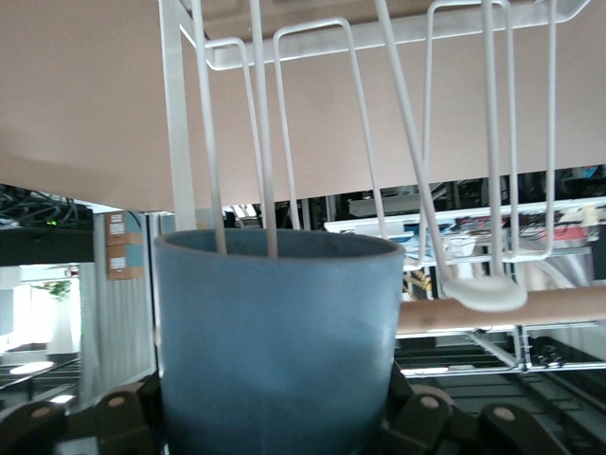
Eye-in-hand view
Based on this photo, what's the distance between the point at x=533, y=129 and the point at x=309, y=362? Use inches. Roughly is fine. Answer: 20 in
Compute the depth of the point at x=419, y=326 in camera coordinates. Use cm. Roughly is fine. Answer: 15 cm
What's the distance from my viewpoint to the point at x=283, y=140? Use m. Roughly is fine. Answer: 0.44 m
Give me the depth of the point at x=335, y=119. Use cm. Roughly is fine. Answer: 38 cm
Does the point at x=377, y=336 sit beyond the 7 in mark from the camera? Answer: no
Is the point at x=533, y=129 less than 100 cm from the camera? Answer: yes
